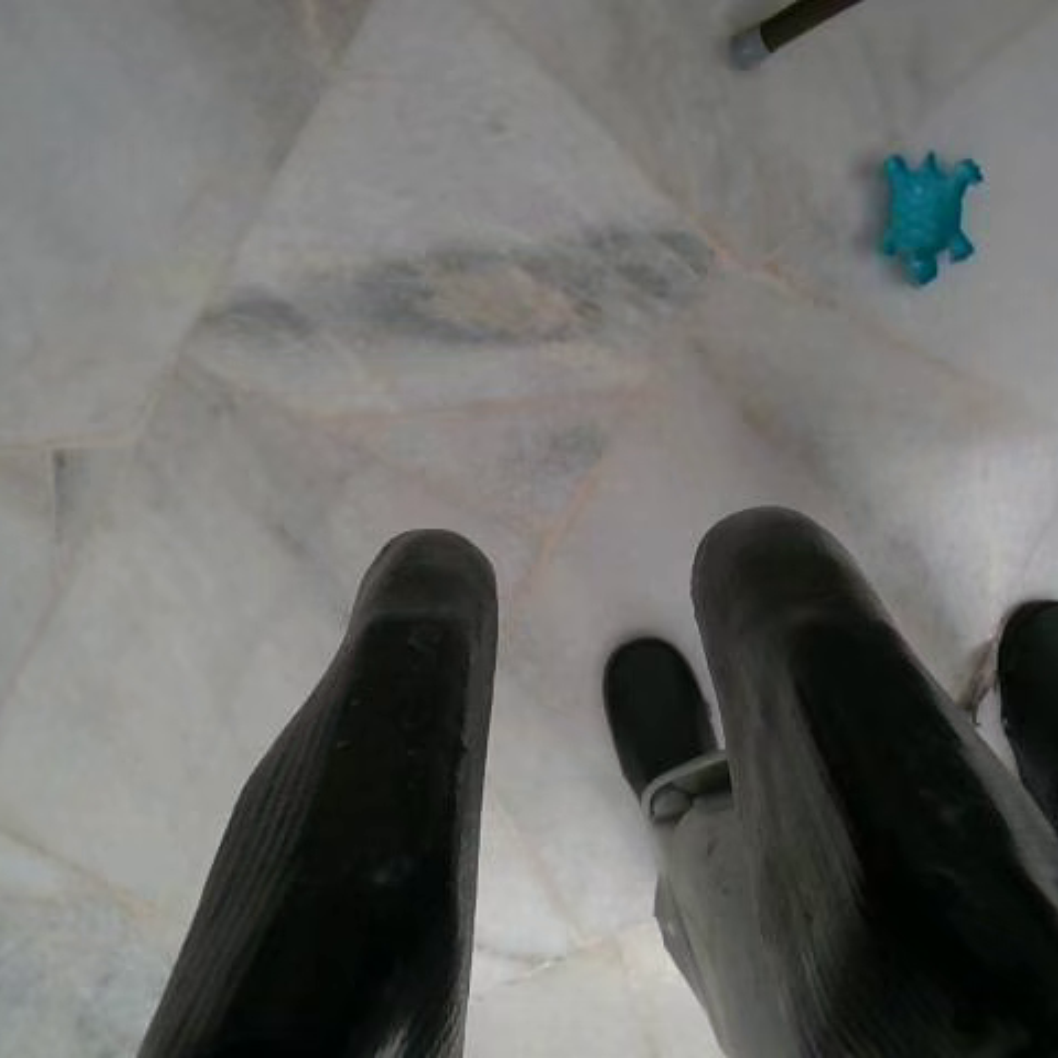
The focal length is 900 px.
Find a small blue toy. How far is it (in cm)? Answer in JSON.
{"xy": [924, 197], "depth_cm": 61.8}
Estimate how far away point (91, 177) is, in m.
0.670
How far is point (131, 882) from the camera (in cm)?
66.1
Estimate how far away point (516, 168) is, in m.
0.650
